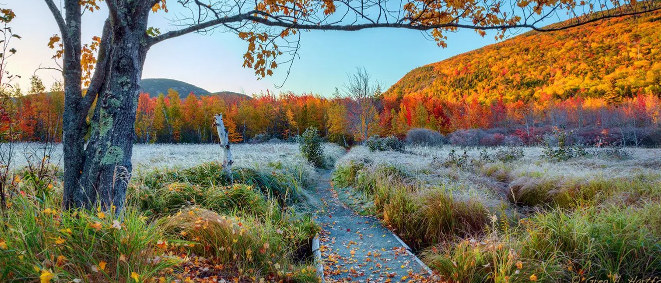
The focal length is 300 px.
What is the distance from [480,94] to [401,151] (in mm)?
59317

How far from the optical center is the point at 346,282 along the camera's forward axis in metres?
3.50

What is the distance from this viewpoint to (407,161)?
35.5ft

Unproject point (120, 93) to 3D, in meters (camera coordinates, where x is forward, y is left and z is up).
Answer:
(2.71, 1.87, 0.43)

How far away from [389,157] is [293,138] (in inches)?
1002

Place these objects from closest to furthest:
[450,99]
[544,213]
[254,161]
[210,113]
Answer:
1. [544,213]
2. [254,161]
3. [210,113]
4. [450,99]

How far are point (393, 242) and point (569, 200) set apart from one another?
4161 millimetres

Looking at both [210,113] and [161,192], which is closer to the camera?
[161,192]

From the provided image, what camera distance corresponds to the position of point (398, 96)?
65.1 meters

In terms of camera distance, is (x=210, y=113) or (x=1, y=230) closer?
(x=1, y=230)

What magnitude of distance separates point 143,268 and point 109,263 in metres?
0.21

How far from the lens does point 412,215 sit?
17.2 feet

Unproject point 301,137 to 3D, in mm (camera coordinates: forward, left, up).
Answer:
(17217, 1661, 255)

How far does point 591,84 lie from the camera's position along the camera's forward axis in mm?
50421

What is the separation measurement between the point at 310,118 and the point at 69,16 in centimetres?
4431

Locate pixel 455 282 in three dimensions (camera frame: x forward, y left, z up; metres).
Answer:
(3.22, -1.33, -1.50)

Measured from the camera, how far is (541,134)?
92.0 ft

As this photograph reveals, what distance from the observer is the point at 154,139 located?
36452mm

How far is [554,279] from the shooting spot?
289 centimetres

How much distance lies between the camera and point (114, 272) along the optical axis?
2095 millimetres

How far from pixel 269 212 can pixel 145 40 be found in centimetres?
329

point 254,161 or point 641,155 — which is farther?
point 641,155

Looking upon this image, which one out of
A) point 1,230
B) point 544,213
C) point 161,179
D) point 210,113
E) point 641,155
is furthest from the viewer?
point 210,113
